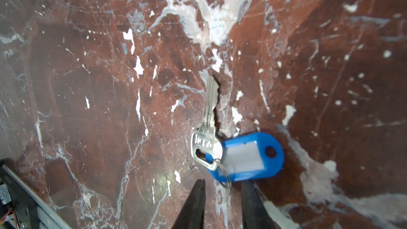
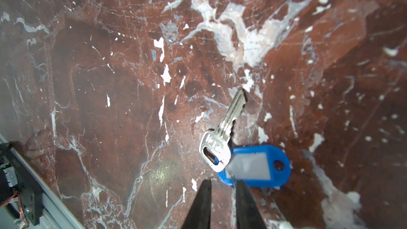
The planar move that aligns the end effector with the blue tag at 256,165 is 23 millimeters to the right and 6 millimeters up.
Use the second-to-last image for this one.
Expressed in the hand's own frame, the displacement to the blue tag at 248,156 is 16 millimeters to the right, 19 millimeters up and 3 millimeters forward.
